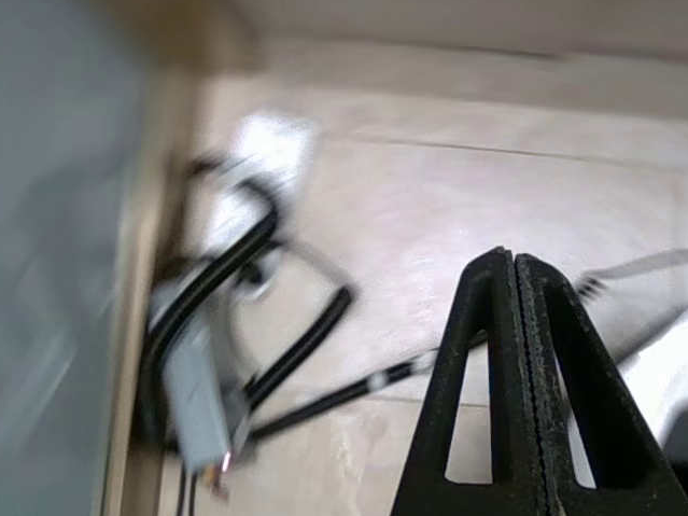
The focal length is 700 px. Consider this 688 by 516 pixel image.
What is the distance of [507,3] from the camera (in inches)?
30.50

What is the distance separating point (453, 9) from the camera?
2.637 ft

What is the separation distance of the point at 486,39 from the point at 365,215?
0.875ft

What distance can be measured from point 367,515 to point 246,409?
201 mm

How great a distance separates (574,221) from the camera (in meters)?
0.879

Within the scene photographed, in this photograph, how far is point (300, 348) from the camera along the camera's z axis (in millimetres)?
897

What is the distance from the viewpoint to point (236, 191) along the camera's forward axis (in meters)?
0.903

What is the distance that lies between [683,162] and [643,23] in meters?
0.184

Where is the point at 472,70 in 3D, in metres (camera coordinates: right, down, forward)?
(0.169, -0.245, 0.917)

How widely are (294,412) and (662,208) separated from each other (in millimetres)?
541

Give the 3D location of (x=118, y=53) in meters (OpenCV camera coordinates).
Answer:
(-0.224, -0.207, 0.768)

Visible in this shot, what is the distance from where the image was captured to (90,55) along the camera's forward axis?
716 mm

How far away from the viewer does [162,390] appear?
0.860m

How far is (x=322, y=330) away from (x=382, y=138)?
26.0 cm

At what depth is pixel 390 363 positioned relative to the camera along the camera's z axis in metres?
0.890

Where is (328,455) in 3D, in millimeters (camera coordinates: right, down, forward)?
(-18, 248, 883)

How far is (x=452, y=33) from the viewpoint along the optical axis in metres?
0.867

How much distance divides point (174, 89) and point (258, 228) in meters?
0.194
